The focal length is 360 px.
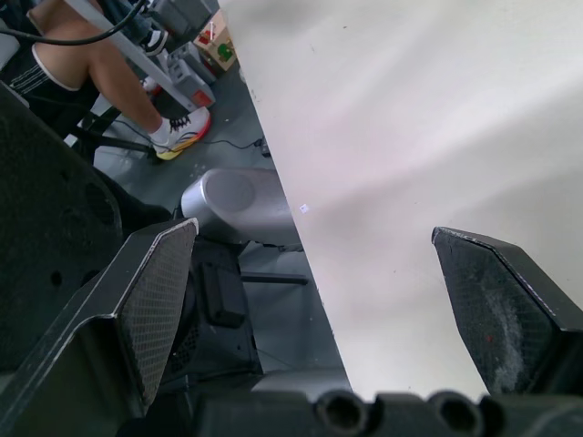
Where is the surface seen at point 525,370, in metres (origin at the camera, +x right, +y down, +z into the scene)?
(0.043, 0.027, 0.065)

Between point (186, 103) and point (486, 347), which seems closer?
point (486, 347)

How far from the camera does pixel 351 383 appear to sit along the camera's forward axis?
0.143 metres

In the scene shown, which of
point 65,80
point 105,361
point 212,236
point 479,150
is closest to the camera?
point 105,361

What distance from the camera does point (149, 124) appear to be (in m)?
1.260

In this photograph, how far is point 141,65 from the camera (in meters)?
1.171

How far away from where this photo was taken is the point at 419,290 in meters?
0.139

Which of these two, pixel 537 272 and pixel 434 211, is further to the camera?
pixel 434 211

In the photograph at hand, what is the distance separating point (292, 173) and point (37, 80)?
1.167 meters

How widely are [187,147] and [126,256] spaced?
1.410 m

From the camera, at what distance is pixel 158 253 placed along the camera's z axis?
0.076 metres

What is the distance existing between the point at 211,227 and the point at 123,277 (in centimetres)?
32.3

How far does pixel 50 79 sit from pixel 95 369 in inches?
49.17

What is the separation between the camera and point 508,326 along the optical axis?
0.229 feet

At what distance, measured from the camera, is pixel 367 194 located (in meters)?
0.167

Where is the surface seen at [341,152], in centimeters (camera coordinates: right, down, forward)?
(2.5, -3.6, 18.2)

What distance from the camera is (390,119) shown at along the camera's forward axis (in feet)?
0.568

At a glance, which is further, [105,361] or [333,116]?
[333,116]

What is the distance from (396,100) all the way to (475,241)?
113 mm

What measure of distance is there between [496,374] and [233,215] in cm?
33.3

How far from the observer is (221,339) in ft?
1.045

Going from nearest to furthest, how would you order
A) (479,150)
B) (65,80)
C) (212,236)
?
(479,150) → (212,236) → (65,80)

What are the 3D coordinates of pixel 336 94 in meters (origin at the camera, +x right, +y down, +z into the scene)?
(0.025, -0.071, 0.196)
